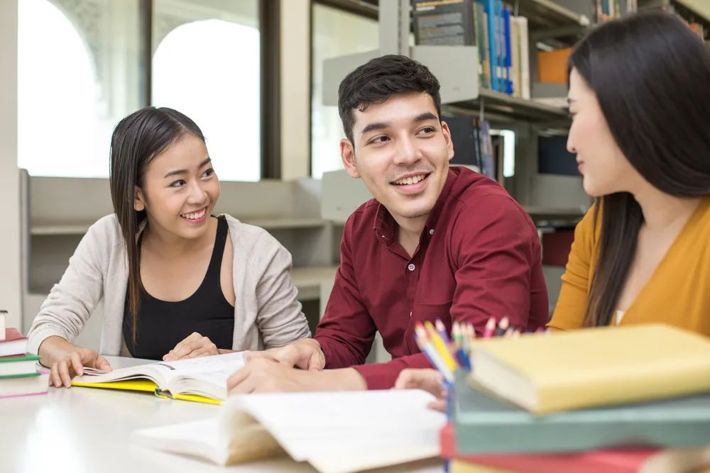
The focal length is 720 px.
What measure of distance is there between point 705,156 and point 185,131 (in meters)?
1.12

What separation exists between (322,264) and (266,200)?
1.68ft

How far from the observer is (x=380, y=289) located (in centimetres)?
142

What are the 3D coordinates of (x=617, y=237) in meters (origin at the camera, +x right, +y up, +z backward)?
(0.38, 0.00, -1.03)

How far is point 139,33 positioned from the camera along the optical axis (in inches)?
157

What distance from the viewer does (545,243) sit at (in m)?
3.48

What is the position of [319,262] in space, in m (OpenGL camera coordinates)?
(-0.20, -0.15, -4.11)

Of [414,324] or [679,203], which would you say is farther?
[414,324]

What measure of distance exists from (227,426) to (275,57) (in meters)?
4.13

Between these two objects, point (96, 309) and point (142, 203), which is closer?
point (142, 203)

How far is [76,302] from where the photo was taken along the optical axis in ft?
5.25

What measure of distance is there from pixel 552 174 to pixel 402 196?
2.68 metres

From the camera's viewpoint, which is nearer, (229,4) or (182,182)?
(182,182)

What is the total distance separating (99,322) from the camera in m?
2.62

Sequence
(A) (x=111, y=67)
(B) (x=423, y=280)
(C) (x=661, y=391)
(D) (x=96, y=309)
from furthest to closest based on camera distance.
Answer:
(A) (x=111, y=67) > (D) (x=96, y=309) > (B) (x=423, y=280) > (C) (x=661, y=391)

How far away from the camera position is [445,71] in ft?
8.05

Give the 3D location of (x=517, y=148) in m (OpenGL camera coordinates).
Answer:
(0.86, 0.46, -3.79)

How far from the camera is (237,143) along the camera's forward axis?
4602mm

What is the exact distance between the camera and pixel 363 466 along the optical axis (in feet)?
2.07

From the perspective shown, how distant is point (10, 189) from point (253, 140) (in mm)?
2121

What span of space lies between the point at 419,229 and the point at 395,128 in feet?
0.68

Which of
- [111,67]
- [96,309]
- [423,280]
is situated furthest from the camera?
[111,67]

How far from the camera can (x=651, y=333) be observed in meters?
0.57
